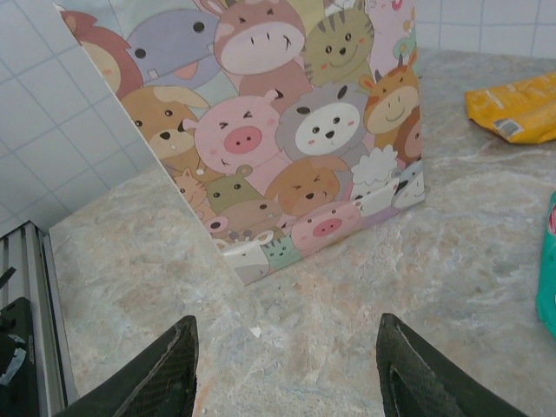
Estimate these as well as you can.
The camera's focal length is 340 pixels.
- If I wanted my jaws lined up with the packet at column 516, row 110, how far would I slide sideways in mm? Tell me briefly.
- That's 264 millimetres to the right.
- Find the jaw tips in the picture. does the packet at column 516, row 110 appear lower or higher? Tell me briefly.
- In the picture, the packet at column 516, row 110 appears higher than the jaw tips.
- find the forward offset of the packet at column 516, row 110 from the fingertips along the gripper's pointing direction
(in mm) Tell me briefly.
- About 330 millimetres.
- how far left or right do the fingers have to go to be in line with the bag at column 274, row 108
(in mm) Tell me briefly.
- I'd say 8 millimetres to the left.
